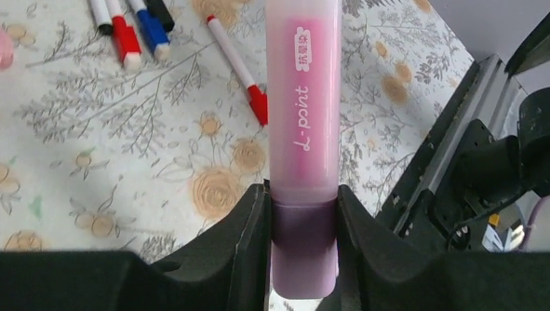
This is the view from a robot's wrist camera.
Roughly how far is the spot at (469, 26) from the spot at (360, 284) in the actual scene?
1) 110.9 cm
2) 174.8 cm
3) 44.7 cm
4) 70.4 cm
4

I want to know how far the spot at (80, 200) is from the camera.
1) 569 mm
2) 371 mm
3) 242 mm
3

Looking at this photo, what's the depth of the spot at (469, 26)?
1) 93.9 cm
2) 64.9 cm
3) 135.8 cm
2

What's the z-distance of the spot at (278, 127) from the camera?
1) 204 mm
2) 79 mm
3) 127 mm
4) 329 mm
3

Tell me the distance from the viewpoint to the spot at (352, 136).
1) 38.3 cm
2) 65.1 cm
1

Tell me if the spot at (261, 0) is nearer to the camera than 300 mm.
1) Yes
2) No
2

